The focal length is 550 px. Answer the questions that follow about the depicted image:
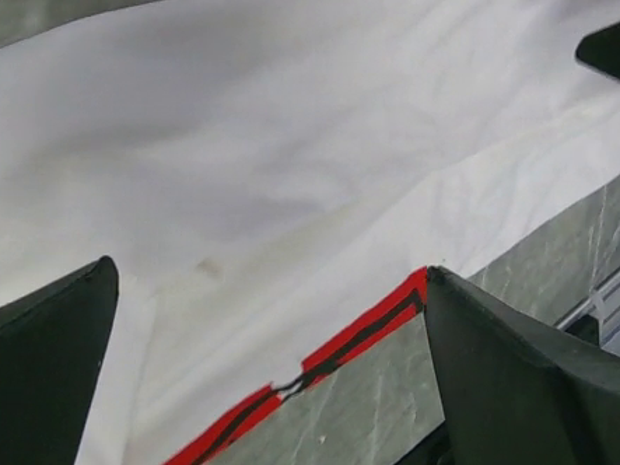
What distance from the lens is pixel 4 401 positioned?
0.092 m

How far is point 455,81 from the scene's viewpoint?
0.316 m

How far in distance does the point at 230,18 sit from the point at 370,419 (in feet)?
0.892

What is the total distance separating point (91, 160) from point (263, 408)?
0.171 metres

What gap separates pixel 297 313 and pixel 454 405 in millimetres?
187

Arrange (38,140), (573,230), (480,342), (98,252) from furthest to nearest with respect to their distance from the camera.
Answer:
(573,230), (98,252), (38,140), (480,342)

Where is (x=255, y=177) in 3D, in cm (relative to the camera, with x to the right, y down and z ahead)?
(-2.7, -2.7, 26.4)

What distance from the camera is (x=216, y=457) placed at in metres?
0.313

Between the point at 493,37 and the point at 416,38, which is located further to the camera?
the point at 493,37

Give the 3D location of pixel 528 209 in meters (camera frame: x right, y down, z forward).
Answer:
(0.154, -0.016, 0.391)

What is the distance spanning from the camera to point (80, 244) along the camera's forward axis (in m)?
0.228

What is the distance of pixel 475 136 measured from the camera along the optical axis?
1.110 feet

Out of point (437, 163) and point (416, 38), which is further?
point (437, 163)

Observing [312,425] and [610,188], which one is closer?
[312,425]

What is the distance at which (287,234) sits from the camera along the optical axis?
0.286m

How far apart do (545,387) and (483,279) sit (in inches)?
12.86

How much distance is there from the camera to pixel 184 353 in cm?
27.4

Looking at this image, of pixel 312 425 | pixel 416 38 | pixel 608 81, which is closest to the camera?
pixel 416 38

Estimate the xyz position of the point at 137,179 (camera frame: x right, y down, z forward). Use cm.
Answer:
(-7.4, -2.3, 23.2)

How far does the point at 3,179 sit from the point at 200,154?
0.265 ft

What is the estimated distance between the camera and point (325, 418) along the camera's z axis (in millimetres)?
350

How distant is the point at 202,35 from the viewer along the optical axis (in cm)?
22.7

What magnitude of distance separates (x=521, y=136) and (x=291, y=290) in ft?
0.615
